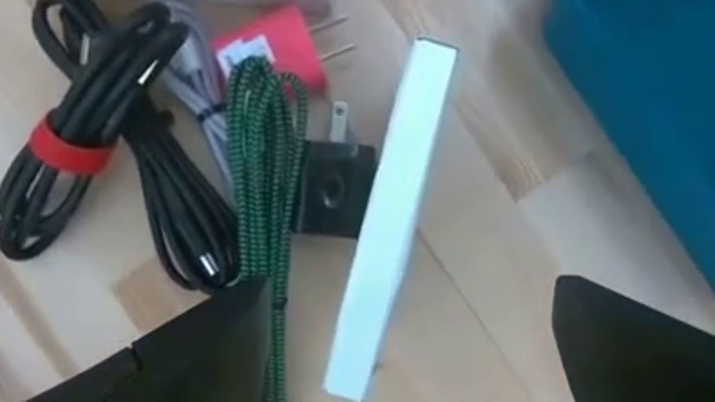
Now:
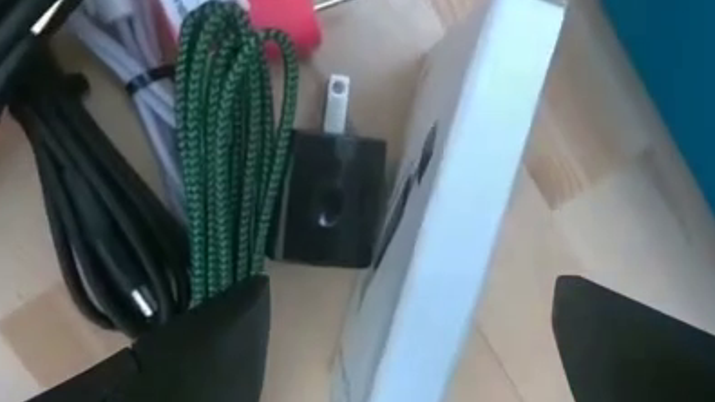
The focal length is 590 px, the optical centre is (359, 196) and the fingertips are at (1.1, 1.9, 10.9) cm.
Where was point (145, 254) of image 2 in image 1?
[210, 231]
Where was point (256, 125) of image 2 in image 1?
[281, 138]
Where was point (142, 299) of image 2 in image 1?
[207, 263]
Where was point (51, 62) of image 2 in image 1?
[149, 103]
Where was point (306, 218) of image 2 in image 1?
[318, 201]
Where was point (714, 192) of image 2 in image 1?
[647, 183]
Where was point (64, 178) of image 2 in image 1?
[157, 179]
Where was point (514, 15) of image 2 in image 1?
[422, 58]
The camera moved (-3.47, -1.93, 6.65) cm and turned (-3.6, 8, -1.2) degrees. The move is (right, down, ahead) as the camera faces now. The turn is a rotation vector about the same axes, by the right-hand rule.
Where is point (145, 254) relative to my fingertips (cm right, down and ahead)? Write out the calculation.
Match in image 1: (210, 231)
Lens distortion: small
With the camera's turn undone = (210, 231) rotated by (3.6, -8, 1.2) degrees = (119, 190)
Parallax in y = 190 - 254 = -64 px
Pixels from centre = 190 - 196 = -6 px
Depth = (focal length · move down - pixels from centre · move ahead) / parallax = (590 · (-1.93) - (-6) · 6.65) / (-64) = (-1138.7 - (-39.9)) / (-64) = -1098.8 / (-64) = 17.2 cm
Right of the camera = (x - centre x) · depth / focal length = (145 - 359) · 17.2 / 590 = -6.2 cm
Down from the camera = (y - centre y) · depth / focal length = (254 - 196) · 17.2 / 590 = 1.7 cm
From the fingertips = (right, down, depth) - fingertips = (-6.2, 1.7, 17.2) - (1.1, 1.9, 10.9) = (-7.3, -0.2, 6.3) cm
Between the fingers? no
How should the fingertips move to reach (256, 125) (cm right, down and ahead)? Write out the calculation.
Match in image 1: (281, 138)
Lens distortion: small
With the camera's turn undone = (281, 138) rotated by (3.6, -8, 1.2) degrees = (196, 95)
Parallax in x = 196 - 256 = -60 px
Pixels from centre = 196 - 359 = -163 px
Depth = (focal length · move right - pixels from centre · move ahead) / parallax = (590 · (-3.47) - (-163) · 6.65) / (-60) = (-2047.3 - (-1083.95)) / (-60) = -963.35 / (-60) = 16.1 cm
Right of the camera = (x - centre x) · depth / focal length = (256 - 359) · 16.1 / 590 = -2.8 cm
Down from the camera = (y - centre y) · depth / focal length = (125 - 196) · 16.1 / 590 = -1.9 cm
From the fingertips = (right, down, depth) - fingertips = (-2.8, -1.9, 16.1) - (1.1, 1.9, 10.9) = (-3.9, -3.8, 5.2) cm
Between the fingers? no
